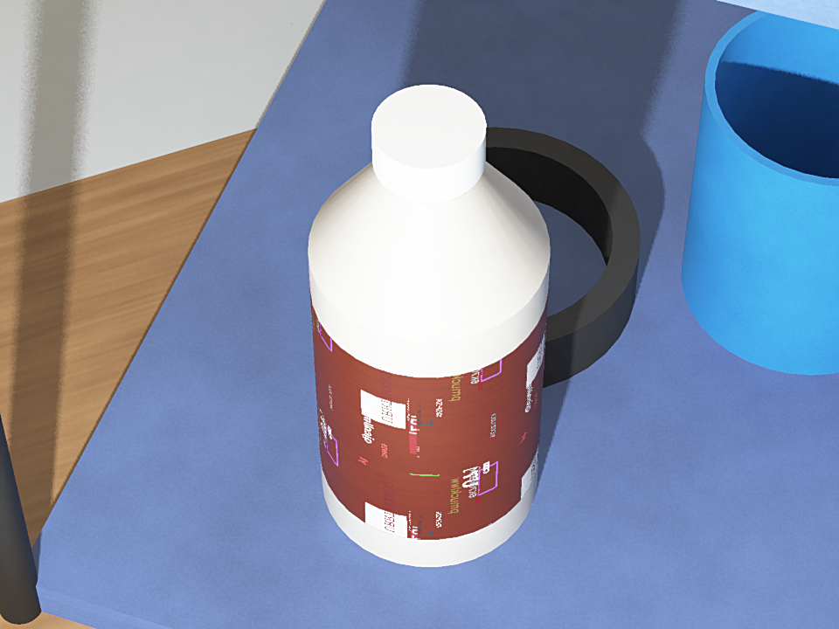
Measured in 3D, the distance from point 258,543 to the bottle near 429,338 is one hundred twenty-four millimetres.
When point 506,239 and point 286,431 are compared by distance to the camera, the closer is point 506,239.
The range from the camera to point 676,141 is eight hundred fifty-nine millimetres.
